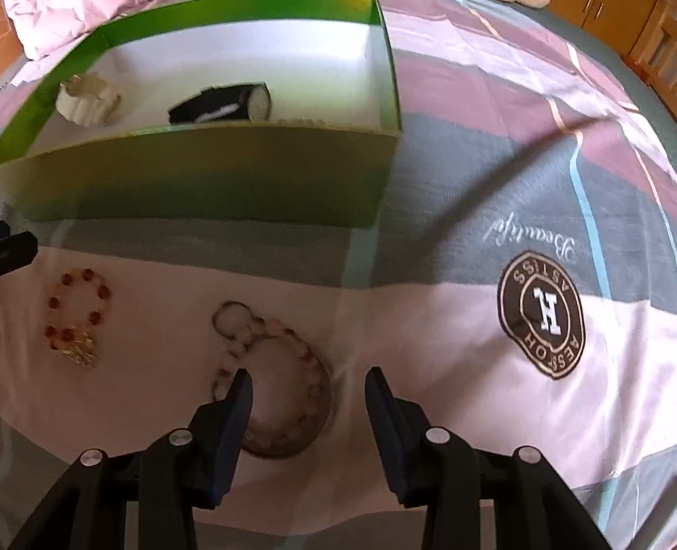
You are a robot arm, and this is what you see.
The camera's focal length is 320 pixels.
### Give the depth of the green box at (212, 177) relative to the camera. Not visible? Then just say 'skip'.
13.8 cm

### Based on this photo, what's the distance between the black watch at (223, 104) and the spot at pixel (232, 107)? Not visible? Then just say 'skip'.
0.7 cm

